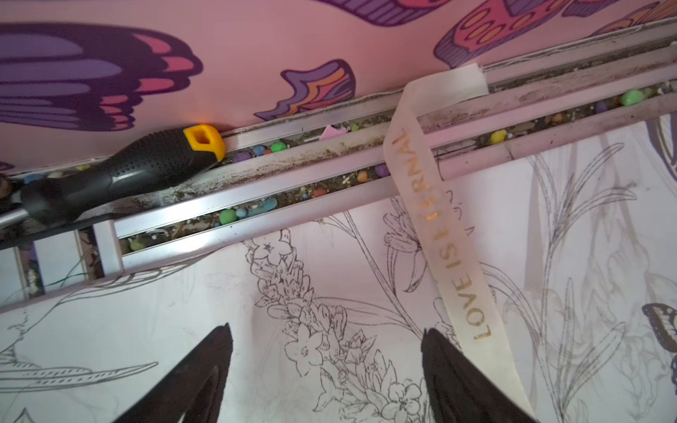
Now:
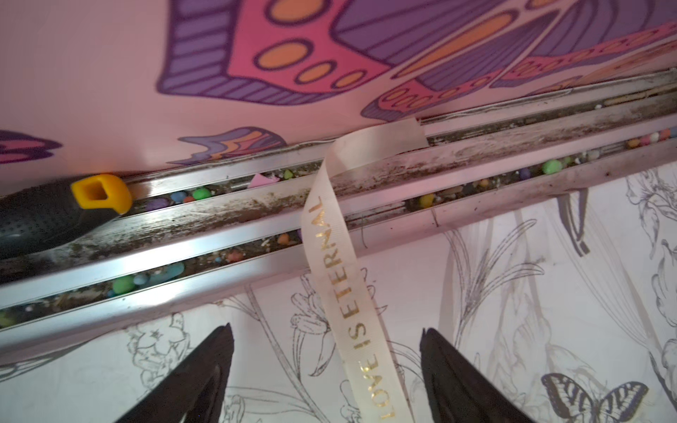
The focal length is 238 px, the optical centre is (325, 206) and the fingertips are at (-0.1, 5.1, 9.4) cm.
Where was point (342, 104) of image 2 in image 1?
[425, 32]
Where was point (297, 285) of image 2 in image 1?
[388, 205]
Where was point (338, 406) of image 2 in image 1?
[433, 322]
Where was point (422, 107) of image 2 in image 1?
[490, 44]
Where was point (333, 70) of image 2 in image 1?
out of view
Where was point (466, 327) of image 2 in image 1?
[556, 251]
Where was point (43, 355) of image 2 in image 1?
[179, 262]
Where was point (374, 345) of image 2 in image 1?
[466, 265]
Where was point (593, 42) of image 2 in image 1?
out of view
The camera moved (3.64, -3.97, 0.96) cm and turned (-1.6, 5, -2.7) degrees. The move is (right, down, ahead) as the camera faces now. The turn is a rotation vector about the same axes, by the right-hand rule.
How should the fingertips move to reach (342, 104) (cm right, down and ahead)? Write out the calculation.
In image 1: (425, 32)
Lens distortion: small
With the camera's turn undone = (425, 32) rotated by (1.6, -5, 2.7) degrees = (411, 32)
Parallax in y = 32 − 104 = -72 px
Pixels from centre = 32 − 206 = -174 px
Depth = (focal length × move down − pixels from centre × move ahead) ÷ parallax = (238 × (-3.97) − (-174) × 0.96) ÷ (-72) = (-944.86 − (-167.04)) ÷ (-72) = -777.82 ÷ (-72) = 10.8 cm
Right of the camera ≈ 0.8 cm
Down from the camera ≈ -4.3 cm
From the fingertips = (right, down, depth) − fingertips = (0.8, -4.3, 10.8) − (-0.1, 5.1, 9.4) = (0.9, -9.4, 1.4) cm
Between the fingers? no
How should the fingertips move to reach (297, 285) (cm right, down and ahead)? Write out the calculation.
In image 1: (388, 205)
Lens distortion: small
With the camera's turn undone = (388, 205) rotated by (1.6, -5, 2.7) degrees = (366, 201)
Parallax in y = 201 − 285 = -84 px
Pixels from centre = 201 − 206 = -5 px
Depth = (focal length × move down − pixels from centre × move ahead) ÷ parallax = (238 × (-3.97) − (-5) × 0.96) ÷ (-84) = (-944.86 − (-4.8)) ÷ (-84) = -940.06 ÷ (-84) = 11.2 cm
Right of the camera ≈ -1.3 cm
Down from the camera ≈ 3.5 cm
From the fingertips = (right, down, depth) − fingertips = (-1.3, 3.5, 11.2) − (-0.1, 5.1, 9.4) = (-1.2, -1.6, 1.8) cm
Between the fingers? no
